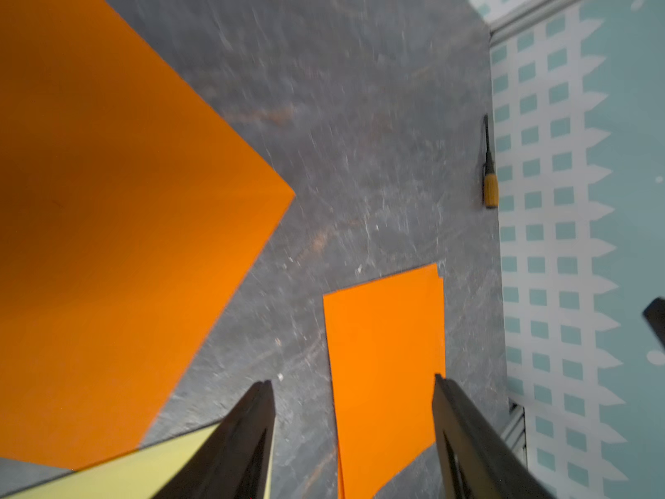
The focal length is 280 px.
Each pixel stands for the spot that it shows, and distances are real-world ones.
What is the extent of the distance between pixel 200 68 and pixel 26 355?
0.175m

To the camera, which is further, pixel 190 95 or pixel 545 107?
pixel 545 107

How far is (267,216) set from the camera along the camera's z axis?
217 mm

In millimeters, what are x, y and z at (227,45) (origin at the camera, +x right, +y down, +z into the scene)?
(-74, -136, 200)

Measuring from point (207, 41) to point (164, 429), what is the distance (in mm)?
233

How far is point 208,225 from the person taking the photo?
0.191 m

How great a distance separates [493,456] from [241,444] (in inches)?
2.40

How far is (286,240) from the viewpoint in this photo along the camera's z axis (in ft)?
0.746

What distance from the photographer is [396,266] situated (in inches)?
12.38

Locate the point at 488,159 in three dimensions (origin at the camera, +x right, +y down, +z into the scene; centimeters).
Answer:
(27.7, -14.9, 47.4)

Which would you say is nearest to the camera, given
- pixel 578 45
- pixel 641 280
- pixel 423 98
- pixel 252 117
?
pixel 252 117

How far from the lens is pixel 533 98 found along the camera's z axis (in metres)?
0.523

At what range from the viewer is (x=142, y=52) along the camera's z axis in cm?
16.9

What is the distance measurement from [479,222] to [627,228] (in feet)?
0.781

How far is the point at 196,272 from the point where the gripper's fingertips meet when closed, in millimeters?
134

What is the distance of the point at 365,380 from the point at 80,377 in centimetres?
21.5

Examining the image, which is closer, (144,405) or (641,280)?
(144,405)

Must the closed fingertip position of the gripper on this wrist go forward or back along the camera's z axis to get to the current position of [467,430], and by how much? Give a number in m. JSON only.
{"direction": "back", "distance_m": 0.027}

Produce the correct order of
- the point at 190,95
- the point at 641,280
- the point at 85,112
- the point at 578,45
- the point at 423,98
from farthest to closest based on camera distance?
the point at 578,45, the point at 641,280, the point at 423,98, the point at 190,95, the point at 85,112

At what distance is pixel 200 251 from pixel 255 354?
0.080 metres

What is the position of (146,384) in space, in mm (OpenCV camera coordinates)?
(-106, 72, 169)

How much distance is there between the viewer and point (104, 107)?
158 mm

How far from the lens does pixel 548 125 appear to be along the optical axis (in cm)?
50.6

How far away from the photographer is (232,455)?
0.227 ft

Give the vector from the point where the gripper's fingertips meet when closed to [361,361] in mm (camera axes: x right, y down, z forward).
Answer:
(23, 55, 179)

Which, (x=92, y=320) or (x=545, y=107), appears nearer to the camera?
(x=92, y=320)

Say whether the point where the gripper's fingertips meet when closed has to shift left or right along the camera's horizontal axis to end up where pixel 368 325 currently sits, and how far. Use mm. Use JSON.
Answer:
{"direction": "right", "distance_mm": 32}
